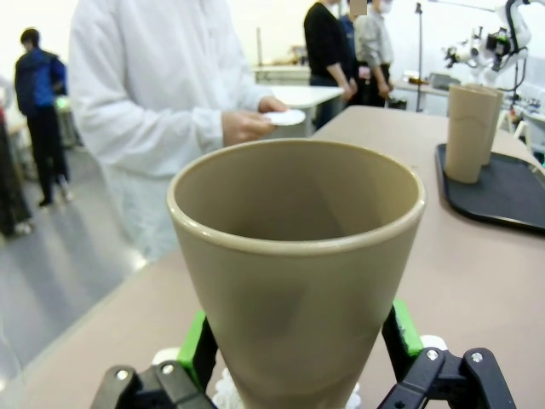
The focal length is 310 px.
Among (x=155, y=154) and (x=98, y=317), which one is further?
(x=155, y=154)

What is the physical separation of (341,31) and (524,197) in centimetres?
156.7

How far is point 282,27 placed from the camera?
10.496ft

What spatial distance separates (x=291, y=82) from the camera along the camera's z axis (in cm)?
314.4

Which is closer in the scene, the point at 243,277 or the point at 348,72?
the point at 243,277

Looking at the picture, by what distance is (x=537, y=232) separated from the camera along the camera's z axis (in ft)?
1.051

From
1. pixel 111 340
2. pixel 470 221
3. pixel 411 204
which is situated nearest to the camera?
pixel 411 204

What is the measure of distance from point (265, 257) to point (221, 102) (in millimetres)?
604

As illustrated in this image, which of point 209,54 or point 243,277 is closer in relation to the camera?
point 243,277

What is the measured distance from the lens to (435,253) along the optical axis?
30.8 centimetres

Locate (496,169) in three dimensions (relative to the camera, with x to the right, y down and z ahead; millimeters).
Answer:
(462, -83, 517)

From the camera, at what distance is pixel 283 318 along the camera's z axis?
0.235 feet

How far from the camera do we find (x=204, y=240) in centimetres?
6.7

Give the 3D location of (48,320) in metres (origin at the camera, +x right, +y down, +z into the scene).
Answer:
(-1.121, 0.559, 1.201)

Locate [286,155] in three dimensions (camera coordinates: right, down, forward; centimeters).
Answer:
(0.6, -2.1, 12.1)

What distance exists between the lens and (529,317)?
20.8 centimetres

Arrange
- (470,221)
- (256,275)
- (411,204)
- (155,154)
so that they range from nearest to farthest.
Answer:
(256,275), (411,204), (470,221), (155,154)

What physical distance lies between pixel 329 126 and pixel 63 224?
7.121 feet

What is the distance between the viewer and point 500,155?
22.24 inches

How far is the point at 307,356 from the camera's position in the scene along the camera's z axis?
0.266 ft

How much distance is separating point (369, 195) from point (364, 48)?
231.9cm

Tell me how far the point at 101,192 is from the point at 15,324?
60.55 inches

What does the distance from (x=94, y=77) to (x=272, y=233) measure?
0.490m
